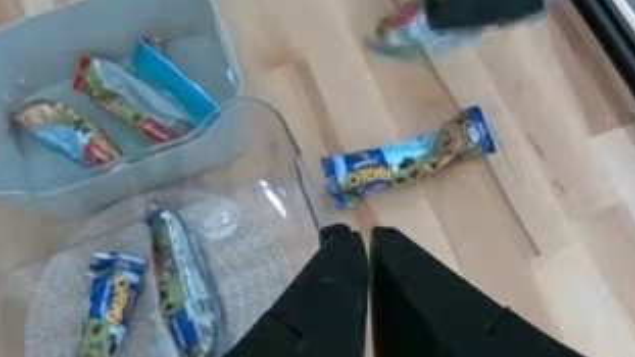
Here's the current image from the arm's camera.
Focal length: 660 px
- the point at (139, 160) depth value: 46.1 cm
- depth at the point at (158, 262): 46.0 cm
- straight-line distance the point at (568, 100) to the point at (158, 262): 33.4 cm
